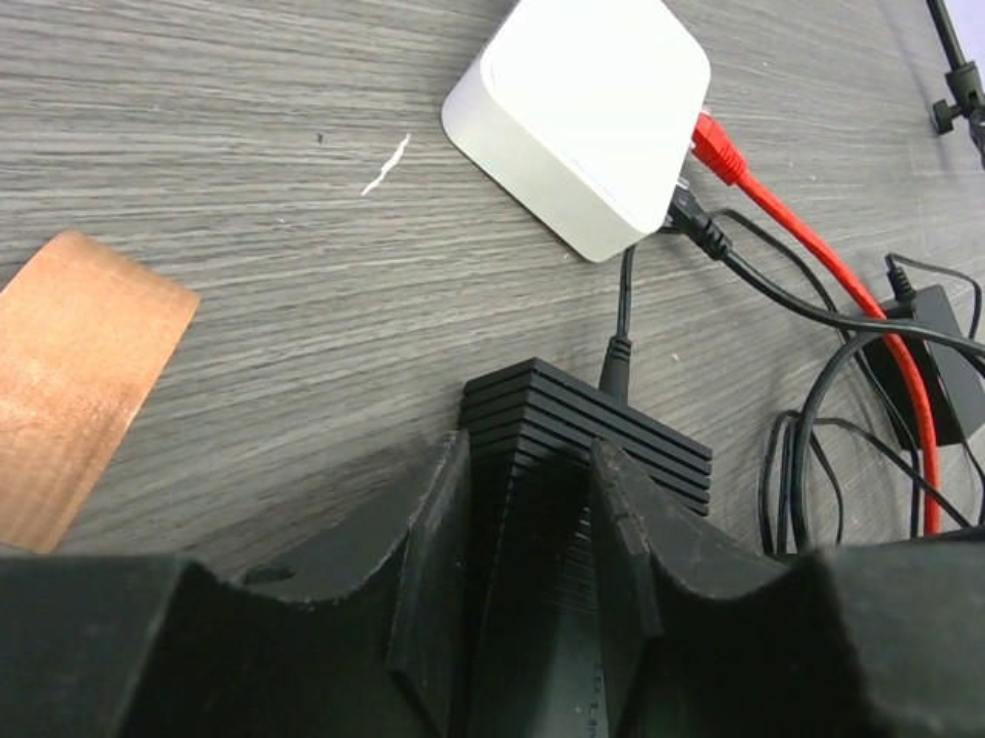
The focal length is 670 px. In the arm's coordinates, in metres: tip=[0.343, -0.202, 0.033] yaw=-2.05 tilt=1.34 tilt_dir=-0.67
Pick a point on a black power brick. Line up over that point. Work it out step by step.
Black power brick: pixel (961, 406)
Going straight down, the gripper lands at: (530, 452)
Offset right in the picture ≈ 0.249 m
Offset up in the picture ≈ 0.064 m
Picture right, in the arm's axes = (cos(yaw), sin(yaw)) = (cos(-2.05), sin(-2.05)) = (-0.461, -0.887)
Picture up, in the arm's axes = (-sin(yaw), cos(yaw)) = (0.887, -0.461)
Move = offset right × picture right + offset up × picture up = 0.249 × (-0.461, -0.887) + 0.064 × (0.887, -0.461) = (-0.058, -0.250) m
New position = tip + move = (0.343, -0.202) + (-0.058, -0.250) = (0.285, -0.452) m
Length of the move = √((-0.058)² + (-0.250)²) = 0.257 m
Lined up before moving (within 0.02 m)? 0.257 ≥ 0.02, so no
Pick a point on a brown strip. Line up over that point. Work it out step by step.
Brown strip: pixel (22, 415)
Going straight down, the gripper lands at: (530, 452)
Offset right in the picture ≈ -0.091 m
Offset up in the picture ≈ -0.009 m (measured in the arm's xy plane; from this camera angle, the point appears above the landing spot)
Picture right, in the arm's axes = (cos(yaw), sin(yaw)) = (cos(-2.05), sin(-2.05)) = (-0.461, -0.887)
Picture up, in the arm's axes = (-sin(yaw), cos(yaw)) = (0.887, -0.461)
Move = offset right × picture right + offset up × picture up = -0.091 × (-0.461, -0.887) + (-0.009) × (0.887, -0.461) = (0.034, 0.085) m
New position = tip + move = (0.343, -0.202) + (0.034, 0.085) = (0.377, -0.117) m
Length of the move = √(0.034² + 0.085²) = 0.092 m
Lined up before moving (within 0.02 m)? 0.092 ≥ 0.02, so no
